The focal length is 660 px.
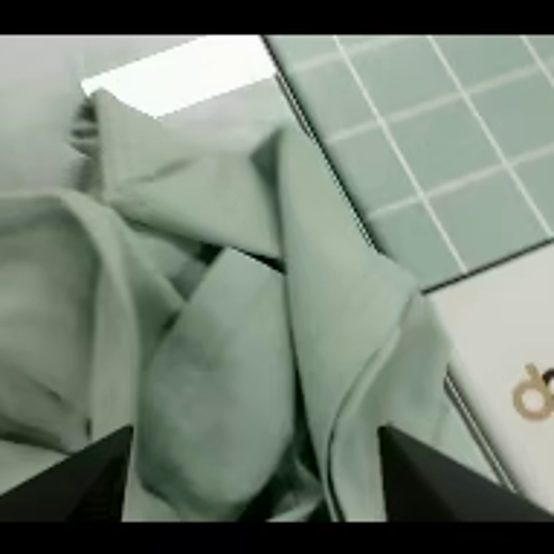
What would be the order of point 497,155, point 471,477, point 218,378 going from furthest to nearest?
point 497,155 > point 218,378 > point 471,477

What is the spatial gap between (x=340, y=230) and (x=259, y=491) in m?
0.122

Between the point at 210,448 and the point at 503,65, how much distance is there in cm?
26.5

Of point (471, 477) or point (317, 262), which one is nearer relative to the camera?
point (471, 477)

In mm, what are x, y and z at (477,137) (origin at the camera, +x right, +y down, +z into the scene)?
(107, -74, 365)

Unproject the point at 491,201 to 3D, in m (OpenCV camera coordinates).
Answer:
(0.111, -0.039, 0.352)

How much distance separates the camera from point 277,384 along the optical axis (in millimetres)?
286

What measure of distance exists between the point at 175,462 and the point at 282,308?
0.082 m

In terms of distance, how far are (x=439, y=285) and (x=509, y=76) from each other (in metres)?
0.131

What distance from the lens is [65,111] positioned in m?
0.355

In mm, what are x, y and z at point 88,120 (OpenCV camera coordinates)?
(-100, -83, 353)

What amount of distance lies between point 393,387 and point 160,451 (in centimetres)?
10.7

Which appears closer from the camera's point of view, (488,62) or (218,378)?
(218,378)

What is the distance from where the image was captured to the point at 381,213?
34.6 cm

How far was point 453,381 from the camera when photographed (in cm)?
32.1

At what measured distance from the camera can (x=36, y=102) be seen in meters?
0.356

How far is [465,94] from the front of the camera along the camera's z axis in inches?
14.72

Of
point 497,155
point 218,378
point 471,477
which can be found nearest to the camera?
point 471,477

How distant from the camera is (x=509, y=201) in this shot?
35.3 centimetres

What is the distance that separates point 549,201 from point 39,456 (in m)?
0.282

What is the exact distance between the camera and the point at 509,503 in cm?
14.0

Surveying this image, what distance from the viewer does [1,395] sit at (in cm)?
29.3

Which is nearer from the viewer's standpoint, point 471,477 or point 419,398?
point 471,477
